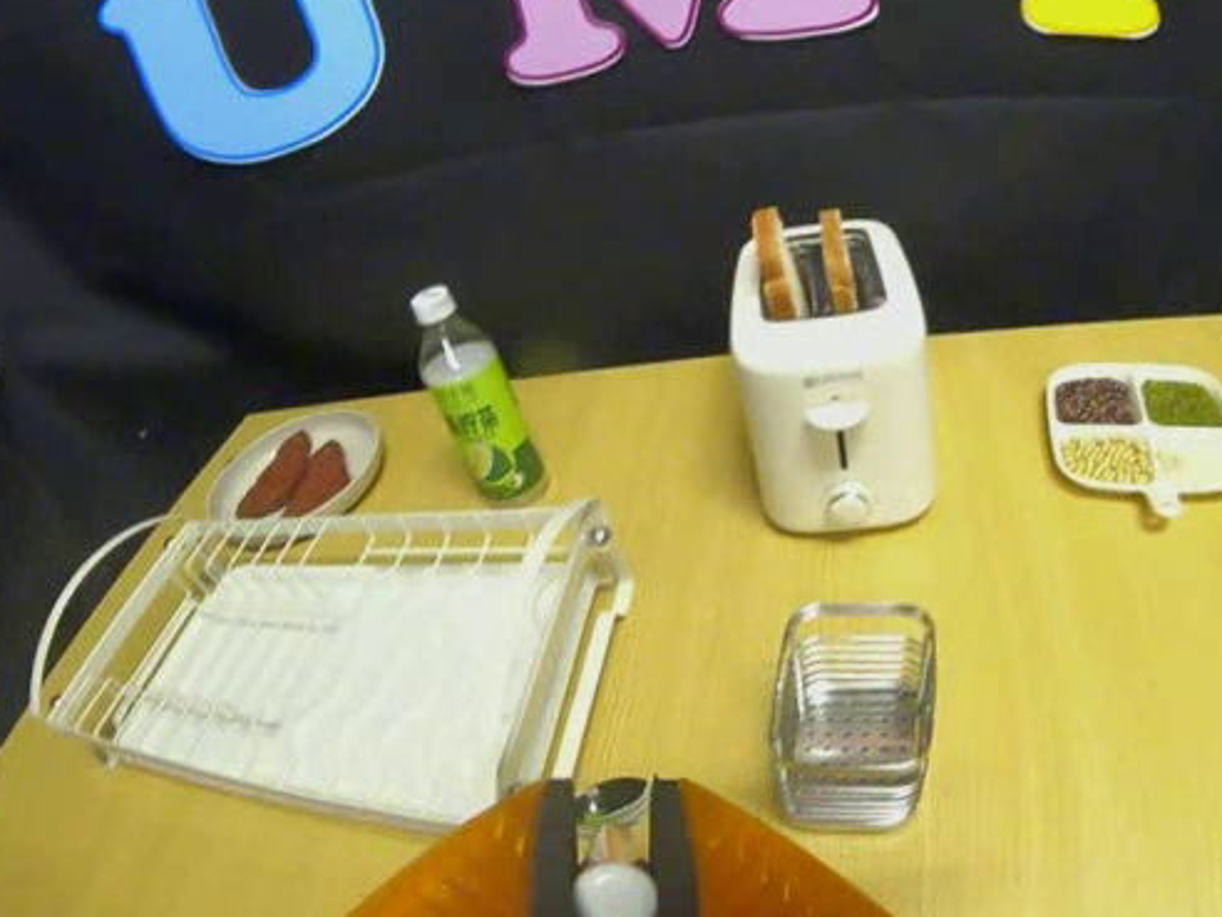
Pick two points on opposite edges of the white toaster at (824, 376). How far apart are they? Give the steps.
Real size ≈ 11.4 cm
Opposite edges: (738, 383), (924, 369)
Apparent size = sqrt((924 - 738)^2 + (383 - 369)^2) = 187 px
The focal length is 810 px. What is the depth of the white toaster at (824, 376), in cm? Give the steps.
Depth = focal length * real size / apparent size = 810 * 11.4 / 187 = 49.4 cm
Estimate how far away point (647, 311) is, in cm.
86.1
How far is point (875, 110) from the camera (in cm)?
68.8
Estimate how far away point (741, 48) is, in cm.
66.0
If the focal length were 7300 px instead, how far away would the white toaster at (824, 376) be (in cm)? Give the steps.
Depth = focal length * real size / apparent size = 7300 * 11.4 / 187 = 445.0 cm
